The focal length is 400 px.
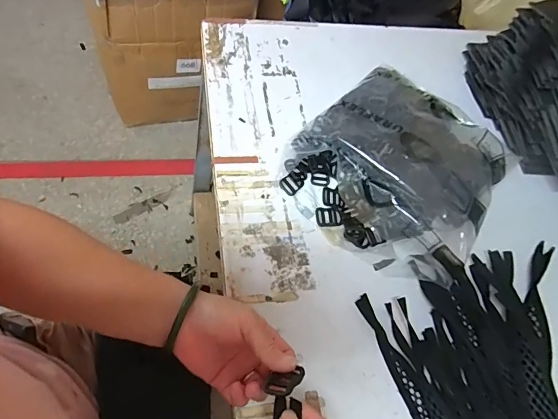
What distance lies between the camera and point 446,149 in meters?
0.59

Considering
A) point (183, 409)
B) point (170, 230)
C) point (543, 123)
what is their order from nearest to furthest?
point (183, 409) → point (543, 123) → point (170, 230)

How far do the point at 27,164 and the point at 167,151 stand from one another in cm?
42.7

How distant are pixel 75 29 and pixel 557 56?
4.736 feet

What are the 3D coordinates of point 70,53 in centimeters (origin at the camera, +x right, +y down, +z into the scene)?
(-74.7, -55.6, 136.0)

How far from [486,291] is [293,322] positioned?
0.26 metres

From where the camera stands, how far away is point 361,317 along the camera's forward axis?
50.9 cm

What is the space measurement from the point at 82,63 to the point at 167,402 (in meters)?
1.30

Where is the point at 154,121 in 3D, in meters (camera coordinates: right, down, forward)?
(-0.421, -0.297, 1.322)

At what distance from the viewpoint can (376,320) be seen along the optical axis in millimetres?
509

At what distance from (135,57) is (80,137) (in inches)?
14.95

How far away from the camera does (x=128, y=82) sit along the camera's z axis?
112.4 centimetres

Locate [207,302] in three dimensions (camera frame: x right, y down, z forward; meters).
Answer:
(-0.067, 0.085, 0.373)

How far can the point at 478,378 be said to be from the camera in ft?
1.64

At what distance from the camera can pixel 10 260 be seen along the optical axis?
1.043 ft

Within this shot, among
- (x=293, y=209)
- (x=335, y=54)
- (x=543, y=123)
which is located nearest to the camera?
(x=293, y=209)

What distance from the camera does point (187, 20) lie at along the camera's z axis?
0.98 m

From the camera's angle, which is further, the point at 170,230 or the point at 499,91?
the point at 170,230

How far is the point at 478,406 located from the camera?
489 mm

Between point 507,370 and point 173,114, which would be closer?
point 507,370

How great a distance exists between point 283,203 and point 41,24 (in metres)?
1.38

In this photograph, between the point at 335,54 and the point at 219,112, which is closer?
the point at 219,112

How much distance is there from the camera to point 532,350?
504 mm
